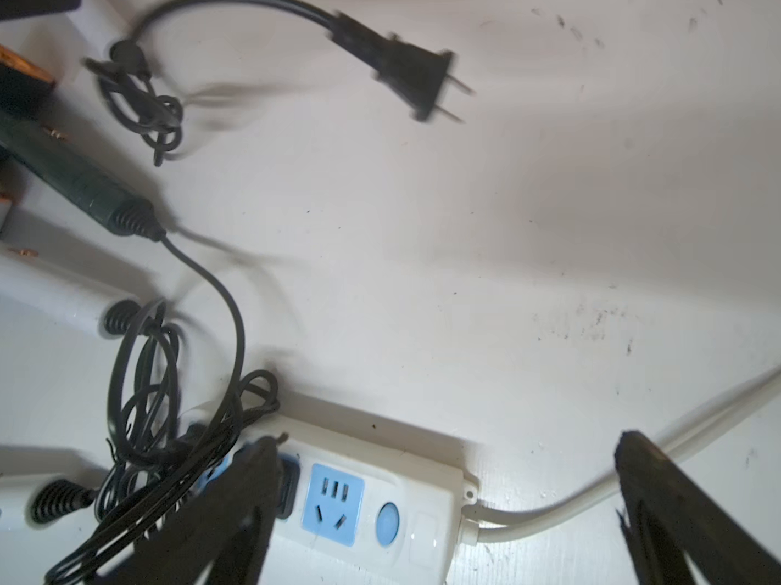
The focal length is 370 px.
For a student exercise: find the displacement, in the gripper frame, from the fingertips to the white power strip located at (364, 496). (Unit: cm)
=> left: 4.4 cm, down: 12.0 cm, forward: 6.5 cm
